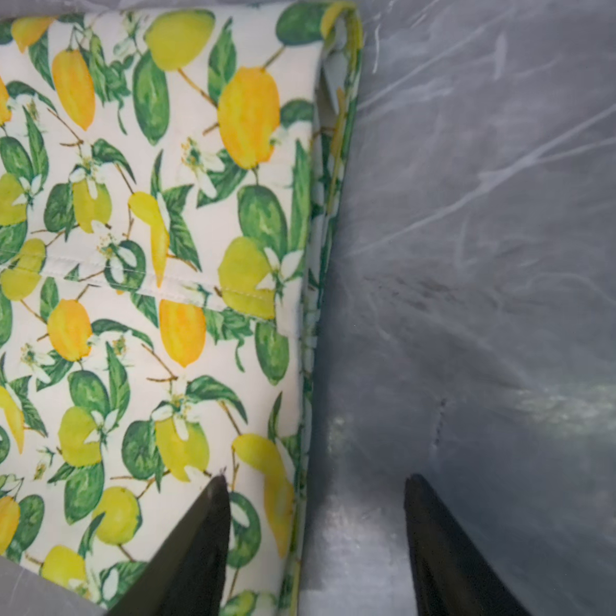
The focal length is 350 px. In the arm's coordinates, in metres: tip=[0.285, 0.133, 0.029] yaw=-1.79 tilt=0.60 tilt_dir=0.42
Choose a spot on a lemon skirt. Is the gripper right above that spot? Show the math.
Lemon skirt: pixel (86, 175)
Spot straight below the gripper: (334, 464)
Gap right in the image ≈ -0.095 m
Gap up in the image ≈ 0.092 m
Image right, in the arm's axes = (cos(yaw), sin(yaw)) = (cos(-1.79), sin(-1.79)) = (-0.217, -0.976)
Image up, in the arm's axes = (-sin(yaw), cos(yaw)) = (0.976, -0.217)
Move = gap right * image right + gap up * image up = -0.095 * (-0.217, -0.976) + 0.092 * (0.976, -0.217) = (0.110, 0.073) m
New position = tip + move = (0.285, 0.133) + (0.110, 0.073) = (0.395, 0.206) m
Length of the move = sqrt(0.110^2 + 0.073^2) = 0.132 m
Lined up (within 0.02 m)? 0.132 >= 0.02, so no
